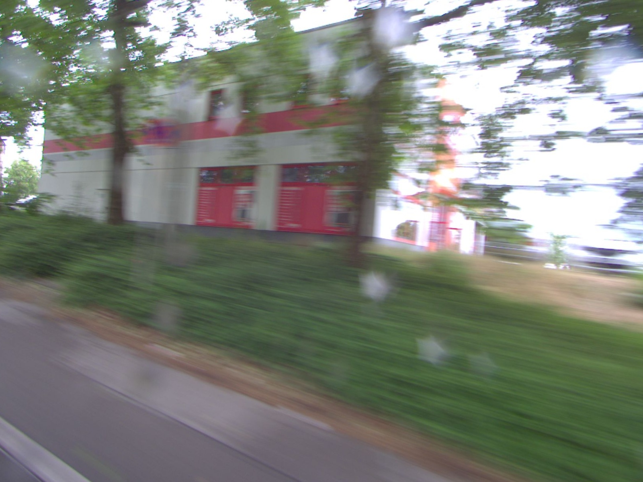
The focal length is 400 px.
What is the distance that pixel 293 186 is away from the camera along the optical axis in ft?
50.5

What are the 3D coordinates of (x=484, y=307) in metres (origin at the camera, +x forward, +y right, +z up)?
(5.38, 2.18, -0.86)

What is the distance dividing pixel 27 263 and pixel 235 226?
32.0ft

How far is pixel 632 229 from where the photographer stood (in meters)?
7.15

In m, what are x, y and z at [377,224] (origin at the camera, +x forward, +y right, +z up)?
(13.53, 1.88, 0.53)

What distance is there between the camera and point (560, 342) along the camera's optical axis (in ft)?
15.0

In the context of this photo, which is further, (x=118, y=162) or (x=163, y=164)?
(x=163, y=164)

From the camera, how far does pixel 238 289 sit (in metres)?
5.38

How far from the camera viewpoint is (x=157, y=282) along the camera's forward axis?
5.77 m

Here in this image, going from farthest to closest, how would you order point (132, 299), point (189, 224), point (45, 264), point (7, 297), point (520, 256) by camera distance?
1. point (189, 224)
2. point (520, 256)
3. point (45, 264)
4. point (7, 297)
5. point (132, 299)

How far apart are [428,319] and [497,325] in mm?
953

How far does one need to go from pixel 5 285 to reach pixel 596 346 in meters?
9.08

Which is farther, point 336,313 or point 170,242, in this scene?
point 170,242

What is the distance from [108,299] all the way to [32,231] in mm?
4747

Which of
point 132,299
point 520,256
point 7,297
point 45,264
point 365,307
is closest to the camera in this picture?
point 365,307

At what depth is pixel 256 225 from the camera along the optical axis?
630 inches

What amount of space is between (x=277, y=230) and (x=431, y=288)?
32.7 feet

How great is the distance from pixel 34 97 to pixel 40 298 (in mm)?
3002

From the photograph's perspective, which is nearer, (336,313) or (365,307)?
(336,313)

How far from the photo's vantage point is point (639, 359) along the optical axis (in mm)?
4359

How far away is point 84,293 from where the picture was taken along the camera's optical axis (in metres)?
5.77

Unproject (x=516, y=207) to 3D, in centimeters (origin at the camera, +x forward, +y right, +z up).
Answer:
(797, 383, 63)

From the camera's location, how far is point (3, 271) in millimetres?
7348
